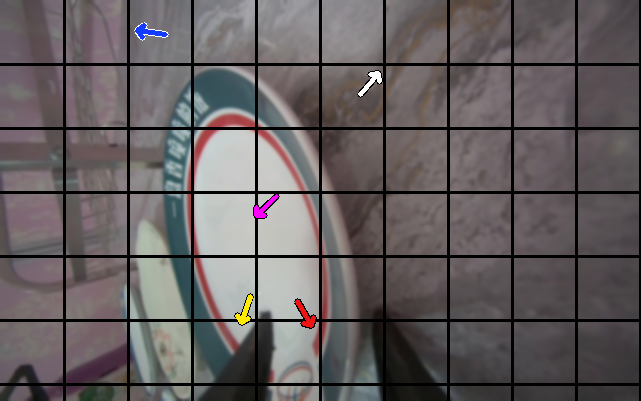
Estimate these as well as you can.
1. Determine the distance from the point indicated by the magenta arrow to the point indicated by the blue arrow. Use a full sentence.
From the point indicated by the magenta arrow to the point indicated by the blue arrow it is 30.0 cm.
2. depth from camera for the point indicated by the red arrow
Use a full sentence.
In this image, the depth of the point indicated by the red arrow is roughly 11.1 cm.
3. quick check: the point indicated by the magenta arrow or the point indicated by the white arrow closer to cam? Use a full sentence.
Comparing the point indicated by the magenta arrow with the point indicated by the white arrow, the nearer to the camera is the point indicated by the white arrow.
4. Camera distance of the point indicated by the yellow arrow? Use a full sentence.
The point indicated by the yellow arrow has a depth from the camera of 16.7 cm.
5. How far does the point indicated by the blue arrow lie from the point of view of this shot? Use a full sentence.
In this image, the depth of the point indicated by the blue arrow is roughly 27.0 cm.
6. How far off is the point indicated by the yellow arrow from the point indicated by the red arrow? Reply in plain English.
Straight-line distance, the point indicated by the red arrow to the point indicated by the yellow arrow: 8.4 cm.
